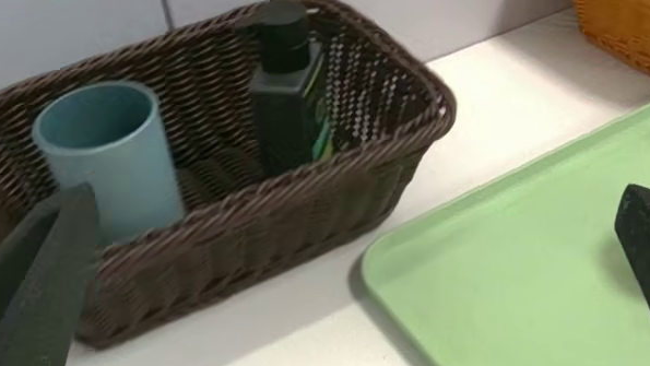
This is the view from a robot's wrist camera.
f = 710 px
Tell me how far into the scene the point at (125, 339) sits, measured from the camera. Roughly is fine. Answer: about 43 cm
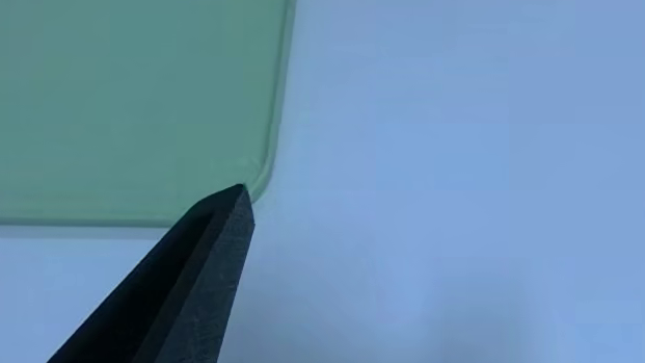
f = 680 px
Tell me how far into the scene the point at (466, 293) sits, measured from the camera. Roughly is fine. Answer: about 29 cm
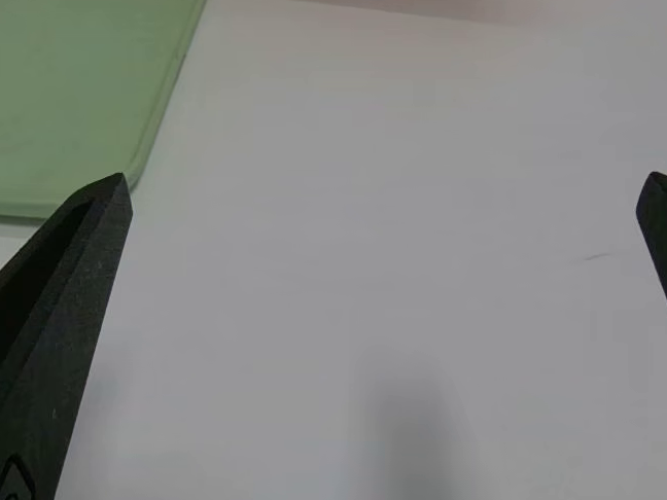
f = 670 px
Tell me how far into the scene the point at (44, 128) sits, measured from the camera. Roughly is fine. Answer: about 29 cm
